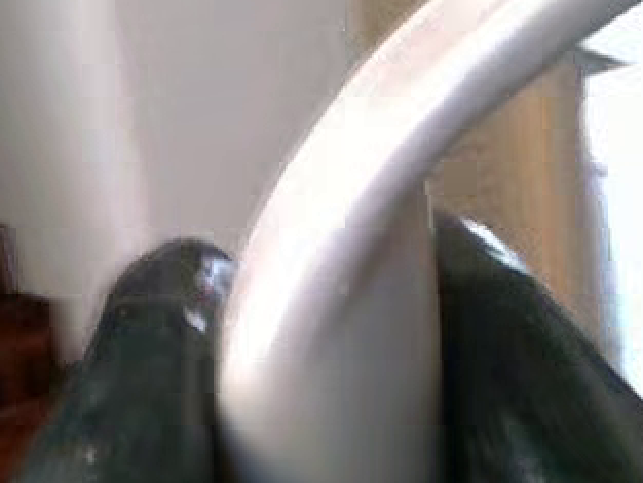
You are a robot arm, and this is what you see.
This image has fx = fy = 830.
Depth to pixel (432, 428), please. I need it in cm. 7
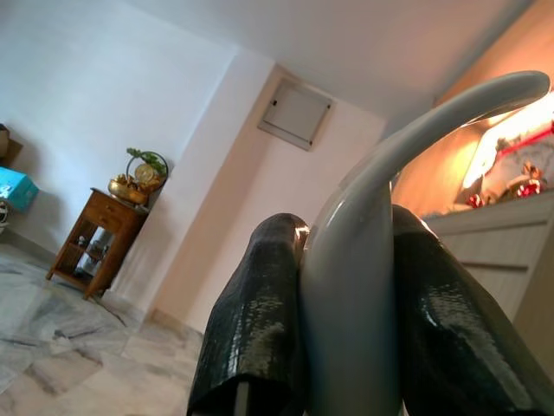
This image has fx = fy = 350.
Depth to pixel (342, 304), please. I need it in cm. 7
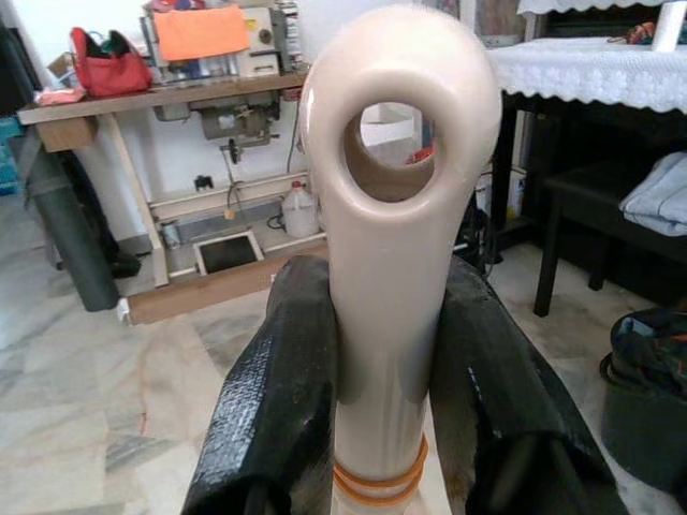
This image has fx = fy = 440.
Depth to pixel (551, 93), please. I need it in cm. 111
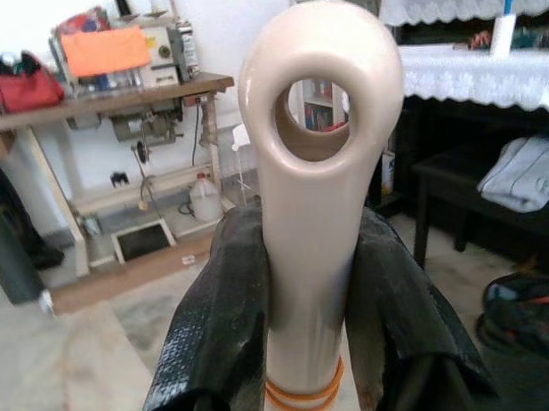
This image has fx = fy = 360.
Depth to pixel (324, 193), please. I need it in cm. 6
